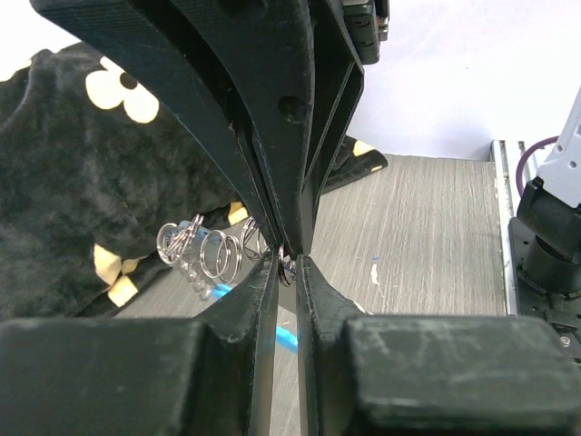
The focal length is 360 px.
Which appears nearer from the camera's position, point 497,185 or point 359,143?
point 497,185

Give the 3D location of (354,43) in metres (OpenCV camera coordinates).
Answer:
(0.020, -0.056, 0.113)

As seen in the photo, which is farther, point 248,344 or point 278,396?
point 278,396

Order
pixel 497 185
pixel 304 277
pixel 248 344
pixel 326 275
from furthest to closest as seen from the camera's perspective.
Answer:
pixel 497 185, pixel 326 275, pixel 304 277, pixel 248 344

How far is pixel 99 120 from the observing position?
0.42m

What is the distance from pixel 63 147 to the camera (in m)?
0.40

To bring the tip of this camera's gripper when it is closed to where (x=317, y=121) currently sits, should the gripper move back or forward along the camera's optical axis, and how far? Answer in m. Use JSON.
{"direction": "back", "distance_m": 0.024}

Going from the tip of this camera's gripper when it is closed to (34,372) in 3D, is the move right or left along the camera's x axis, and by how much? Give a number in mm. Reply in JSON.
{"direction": "left", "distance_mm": 20}

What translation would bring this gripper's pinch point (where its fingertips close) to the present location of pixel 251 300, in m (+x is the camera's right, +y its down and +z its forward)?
(-0.008, 0.004, -0.056)

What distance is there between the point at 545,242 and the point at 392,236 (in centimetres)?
18.3

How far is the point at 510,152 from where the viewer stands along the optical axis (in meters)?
0.61

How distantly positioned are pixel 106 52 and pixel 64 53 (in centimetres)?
46.5

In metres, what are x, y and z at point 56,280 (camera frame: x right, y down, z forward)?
(-0.276, 0.071, 0.415)

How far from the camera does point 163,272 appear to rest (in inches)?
20.33

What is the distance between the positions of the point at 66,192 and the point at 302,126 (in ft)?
1.31

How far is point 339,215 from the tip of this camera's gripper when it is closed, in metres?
0.41

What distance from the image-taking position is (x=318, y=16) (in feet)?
0.28

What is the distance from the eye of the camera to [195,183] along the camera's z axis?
0.49 meters

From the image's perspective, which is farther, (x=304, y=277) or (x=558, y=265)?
(x=558, y=265)

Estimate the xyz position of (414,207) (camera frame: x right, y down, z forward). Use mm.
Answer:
(190, -19, 546)

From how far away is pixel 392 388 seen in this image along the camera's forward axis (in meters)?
0.03

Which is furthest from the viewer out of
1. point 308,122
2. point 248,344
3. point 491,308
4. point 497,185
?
point 497,185

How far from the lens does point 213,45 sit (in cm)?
7.1

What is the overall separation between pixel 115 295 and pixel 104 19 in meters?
0.47

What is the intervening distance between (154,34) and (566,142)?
1.137 feet

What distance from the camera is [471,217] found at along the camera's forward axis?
51.5 centimetres

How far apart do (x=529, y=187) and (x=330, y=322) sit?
0.35 m
